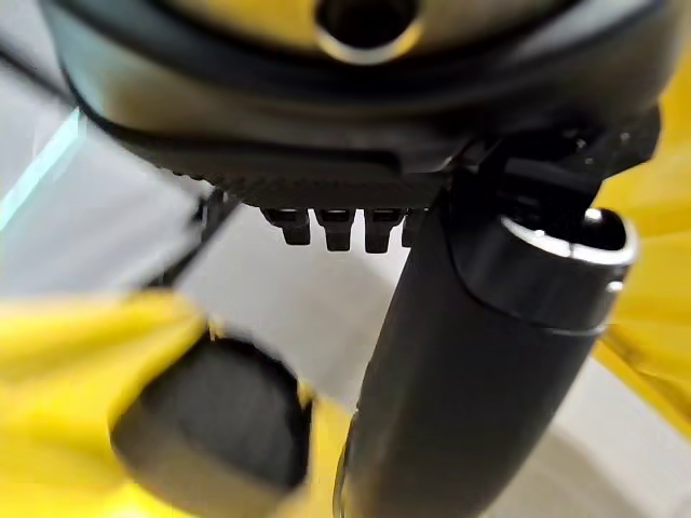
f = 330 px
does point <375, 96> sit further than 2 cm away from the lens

Yes

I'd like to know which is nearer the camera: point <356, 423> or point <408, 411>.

point <408, 411>

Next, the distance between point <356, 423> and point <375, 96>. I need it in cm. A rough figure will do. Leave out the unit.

9

